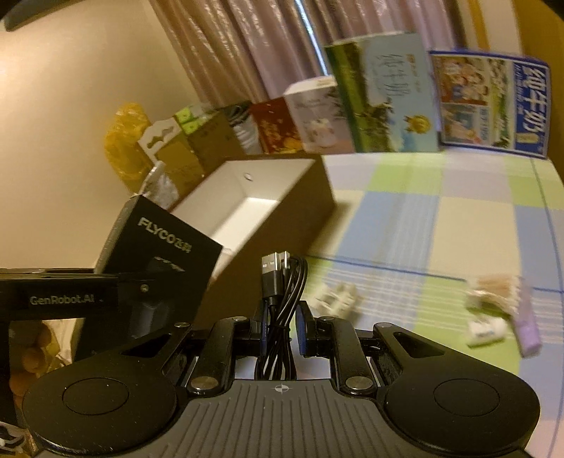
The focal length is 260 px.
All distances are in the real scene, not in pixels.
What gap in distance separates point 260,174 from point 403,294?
0.362 m

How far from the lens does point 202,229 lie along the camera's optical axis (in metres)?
0.546

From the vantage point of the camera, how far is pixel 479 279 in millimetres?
261

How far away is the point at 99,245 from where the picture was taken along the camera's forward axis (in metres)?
1.455

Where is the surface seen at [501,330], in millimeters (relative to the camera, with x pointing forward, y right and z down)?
(203, 242, 96)

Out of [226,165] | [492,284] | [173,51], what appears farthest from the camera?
[173,51]

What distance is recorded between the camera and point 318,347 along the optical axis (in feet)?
0.310

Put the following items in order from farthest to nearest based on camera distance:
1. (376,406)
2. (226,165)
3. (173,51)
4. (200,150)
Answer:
(173,51) → (200,150) → (226,165) → (376,406)

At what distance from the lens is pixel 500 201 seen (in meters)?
0.339

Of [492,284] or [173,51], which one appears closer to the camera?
[492,284]

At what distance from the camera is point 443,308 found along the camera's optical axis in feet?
0.910

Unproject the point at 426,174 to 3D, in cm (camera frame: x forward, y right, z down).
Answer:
(45.7, 28.9, -13.7)

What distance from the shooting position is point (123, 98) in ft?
4.455

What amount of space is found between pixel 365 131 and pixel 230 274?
45.2 centimetres

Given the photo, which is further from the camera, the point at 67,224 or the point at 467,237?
the point at 67,224

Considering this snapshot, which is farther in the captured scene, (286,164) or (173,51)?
(173,51)

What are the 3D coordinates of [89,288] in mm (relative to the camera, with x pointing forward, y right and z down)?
(105, -96, 22)

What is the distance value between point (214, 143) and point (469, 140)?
1190mm

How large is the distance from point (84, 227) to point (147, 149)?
2.159ft

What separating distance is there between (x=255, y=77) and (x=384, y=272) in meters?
1.563

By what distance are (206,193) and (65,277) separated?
459 mm

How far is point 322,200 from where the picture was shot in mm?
437

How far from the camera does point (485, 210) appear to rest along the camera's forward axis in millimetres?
342
